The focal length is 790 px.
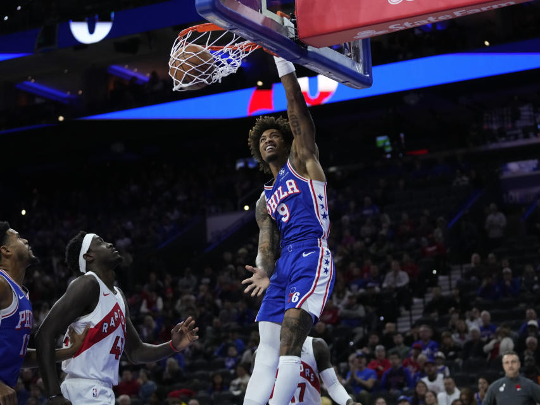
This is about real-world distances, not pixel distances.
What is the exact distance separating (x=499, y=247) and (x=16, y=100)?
17958mm

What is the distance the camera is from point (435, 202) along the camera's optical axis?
21.4 meters

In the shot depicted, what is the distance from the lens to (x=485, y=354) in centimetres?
1278

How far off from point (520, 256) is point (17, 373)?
537 inches

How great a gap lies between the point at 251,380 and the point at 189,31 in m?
2.51

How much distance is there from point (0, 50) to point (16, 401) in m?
17.9

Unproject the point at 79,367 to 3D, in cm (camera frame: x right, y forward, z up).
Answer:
(-132, 543, -114)

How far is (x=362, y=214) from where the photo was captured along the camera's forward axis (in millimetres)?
20662

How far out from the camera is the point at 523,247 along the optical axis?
57.4ft

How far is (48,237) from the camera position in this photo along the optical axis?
991 inches

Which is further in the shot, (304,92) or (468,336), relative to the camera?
(304,92)

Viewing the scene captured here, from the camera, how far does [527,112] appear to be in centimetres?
2510

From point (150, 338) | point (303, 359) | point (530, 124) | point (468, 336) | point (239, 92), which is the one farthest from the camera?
point (530, 124)

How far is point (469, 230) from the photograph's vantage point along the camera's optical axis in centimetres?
1845

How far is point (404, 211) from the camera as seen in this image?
832 inches

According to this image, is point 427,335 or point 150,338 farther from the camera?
point 150,338

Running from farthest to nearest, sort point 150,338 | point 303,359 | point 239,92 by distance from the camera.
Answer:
point 239,92 > point 150,338 > point 303,359

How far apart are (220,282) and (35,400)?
17.9 feet

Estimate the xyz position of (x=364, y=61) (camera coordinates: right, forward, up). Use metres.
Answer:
(0.70, 5.82, 1.04)

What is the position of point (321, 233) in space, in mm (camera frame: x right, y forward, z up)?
(370, 5613, -219)

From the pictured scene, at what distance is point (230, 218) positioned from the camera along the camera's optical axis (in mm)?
24990

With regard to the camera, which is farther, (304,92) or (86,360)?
(304,92)

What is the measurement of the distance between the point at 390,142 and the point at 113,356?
69.7 feet
